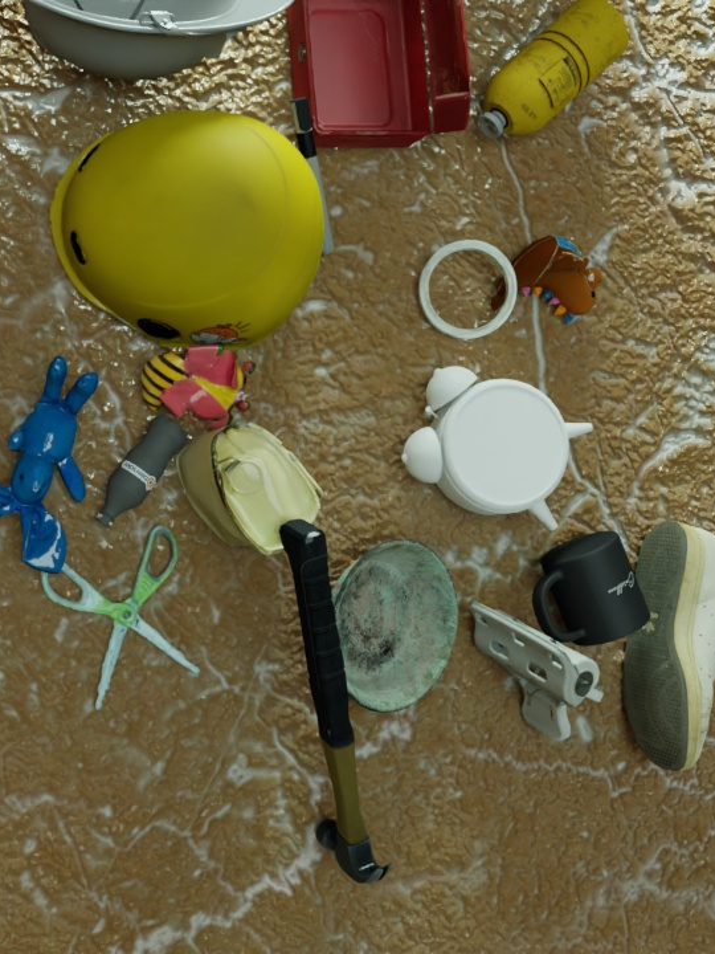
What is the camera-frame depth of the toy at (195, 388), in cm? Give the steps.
Edge pixels: (141, 370), (251, 370)
Actual span across the line of sight ~ 9.7 cm
Span in pixels = 251 - 141 = 110 px
Focal length ~ 1210 px
Depth = focal length * actual span / span in pixels = 1210 * 9.7 / 110 = 106.7 cm
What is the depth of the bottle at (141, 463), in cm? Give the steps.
Edge pixels: (177, 420), (101, 523)
Actual span across the line of sight ~ 11.2 cm
Span in pixels = sqrt((177 - 101)**2 + (523 - 420)**2) = 128 px
Depth = focal length * actual span / span in pixels = 1210 * 11.2 / 128 = 105.9 cm
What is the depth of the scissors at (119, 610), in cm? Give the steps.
Edge pixels: (43, 572), (100, 708)
Actual span across the line of sight ~ 13.0 cm
Span in pixels = sqrt((100 - 43)**2 + (708 - 572)**2) = 147 px
Depth = focal length * actual span / span in pixels = 1210 * 13.0 / 147 = 107.0 cm
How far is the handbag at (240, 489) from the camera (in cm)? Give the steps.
Edge pixels: (189, 442), (282, 549)
Actual span across the line of sight ~ 12.3 cm
Span in pixels = sqrt((282 - 189)**2 + (549 - 442)**2) = 142 px
Depth = focal length * actual span / span in pixels = 1210 * 12.3 / 142 = 104.8 cm
